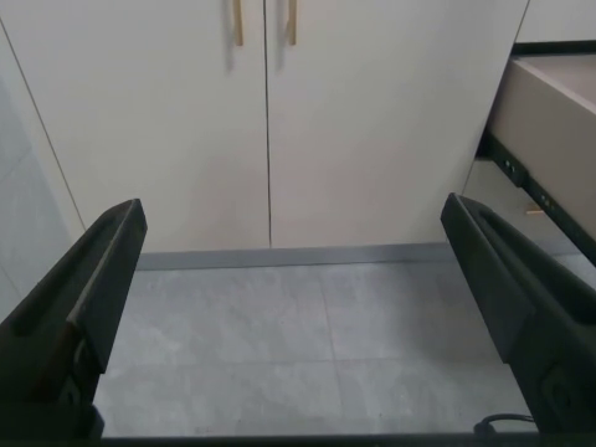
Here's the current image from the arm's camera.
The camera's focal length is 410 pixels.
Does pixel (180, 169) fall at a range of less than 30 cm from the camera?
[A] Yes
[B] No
B
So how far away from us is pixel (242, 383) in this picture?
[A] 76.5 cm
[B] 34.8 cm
A
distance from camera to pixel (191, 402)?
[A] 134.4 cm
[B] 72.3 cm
B
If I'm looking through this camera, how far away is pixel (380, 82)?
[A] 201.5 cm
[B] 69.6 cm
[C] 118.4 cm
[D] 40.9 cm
B
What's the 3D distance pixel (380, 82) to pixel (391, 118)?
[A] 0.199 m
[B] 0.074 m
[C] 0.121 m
B
